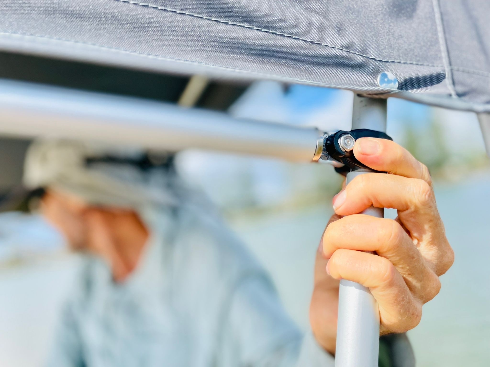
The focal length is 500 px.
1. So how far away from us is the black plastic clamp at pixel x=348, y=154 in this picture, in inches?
~13 inches.
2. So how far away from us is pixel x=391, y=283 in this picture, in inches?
~12 inches.
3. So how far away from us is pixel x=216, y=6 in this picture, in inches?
~11 inches.
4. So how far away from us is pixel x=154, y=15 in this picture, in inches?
~11 inches.
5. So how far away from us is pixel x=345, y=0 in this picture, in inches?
~12 inches.
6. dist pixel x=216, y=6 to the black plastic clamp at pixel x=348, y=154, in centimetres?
~12 centimetres.
